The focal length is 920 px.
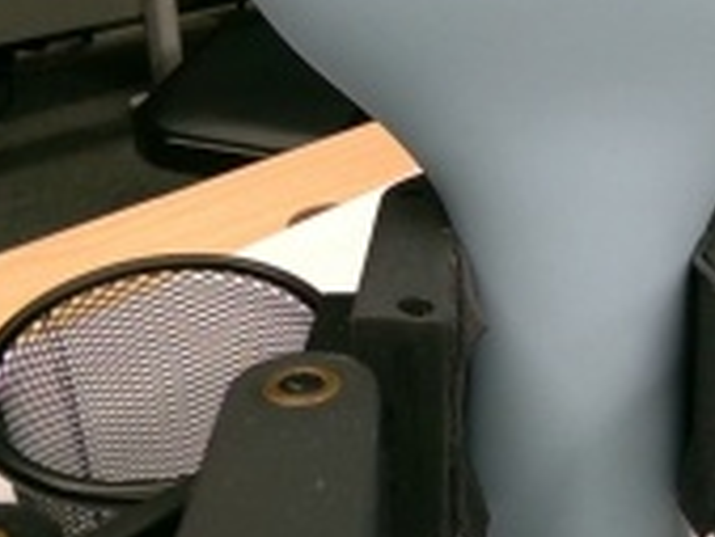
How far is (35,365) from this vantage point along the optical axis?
0.26 m

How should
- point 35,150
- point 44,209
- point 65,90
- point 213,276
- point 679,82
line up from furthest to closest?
1. point 65,90
2. point 35,150
3. point 44,209
4. point 213,276
5. point 679,82

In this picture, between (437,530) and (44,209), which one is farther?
(44,209)

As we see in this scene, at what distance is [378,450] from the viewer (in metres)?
0.07

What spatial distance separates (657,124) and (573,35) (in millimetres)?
12

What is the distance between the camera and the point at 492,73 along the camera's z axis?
0.268 ft

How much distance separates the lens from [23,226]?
1652mm

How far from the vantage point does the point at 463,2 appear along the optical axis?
78 mm

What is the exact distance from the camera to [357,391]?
73 mm

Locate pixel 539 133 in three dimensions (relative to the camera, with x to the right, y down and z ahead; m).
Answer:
(0.017, -0.013, 0.083)

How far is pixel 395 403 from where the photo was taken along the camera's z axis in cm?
8.1

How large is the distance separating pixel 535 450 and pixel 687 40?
1.69 inches

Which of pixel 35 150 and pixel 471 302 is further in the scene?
pixel 35 150

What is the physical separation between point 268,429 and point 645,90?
43 millimetres

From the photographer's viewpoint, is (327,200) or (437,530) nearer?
(437,530)

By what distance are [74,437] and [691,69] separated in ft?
0.79

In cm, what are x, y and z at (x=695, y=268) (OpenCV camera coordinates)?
(3.4, 0.0, 9.0)

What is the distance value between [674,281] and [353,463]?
1.70 inches

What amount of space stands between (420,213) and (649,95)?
0.03 meters

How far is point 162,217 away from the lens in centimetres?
51.1

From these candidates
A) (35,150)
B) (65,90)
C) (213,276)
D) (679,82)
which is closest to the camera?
(679,82)

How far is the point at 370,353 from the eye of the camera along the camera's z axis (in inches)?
3.15

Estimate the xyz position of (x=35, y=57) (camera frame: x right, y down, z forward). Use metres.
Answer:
(-0.716, -0.481, 2.202)
